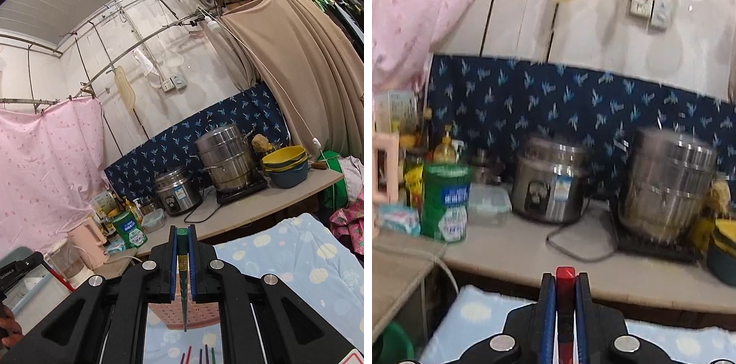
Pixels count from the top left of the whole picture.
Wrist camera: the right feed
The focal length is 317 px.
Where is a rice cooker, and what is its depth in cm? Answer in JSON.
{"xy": [551, 187], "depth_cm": 94.4}
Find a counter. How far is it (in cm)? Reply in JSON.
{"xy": [513, 252], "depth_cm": 80.0}
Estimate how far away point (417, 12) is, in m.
0.843
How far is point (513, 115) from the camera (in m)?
1.182
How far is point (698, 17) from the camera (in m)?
1.116
